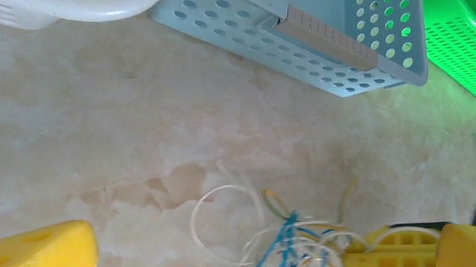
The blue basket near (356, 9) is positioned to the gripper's right.
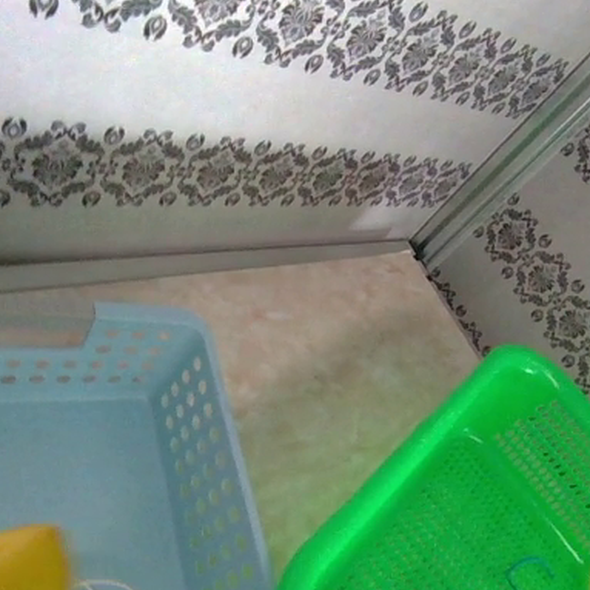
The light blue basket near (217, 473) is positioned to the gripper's left.
